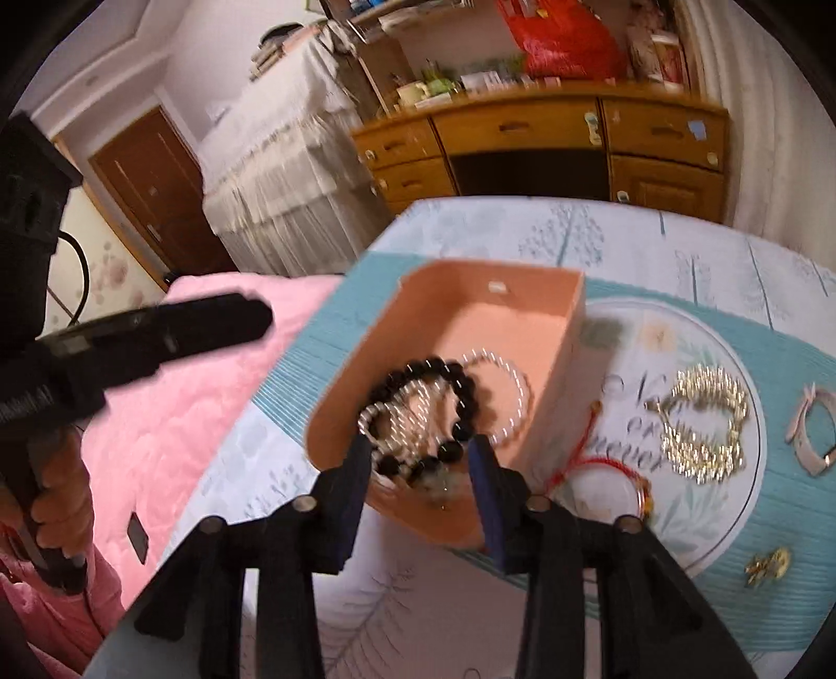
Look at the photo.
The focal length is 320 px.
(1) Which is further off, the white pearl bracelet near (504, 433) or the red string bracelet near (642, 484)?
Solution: The white pearl bracelet
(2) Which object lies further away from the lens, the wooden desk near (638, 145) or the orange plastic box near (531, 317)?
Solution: The wooden desk
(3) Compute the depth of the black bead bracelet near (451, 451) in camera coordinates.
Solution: Around 17.8 centimeters
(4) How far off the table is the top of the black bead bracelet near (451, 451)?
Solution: Around 2.0 centimeters
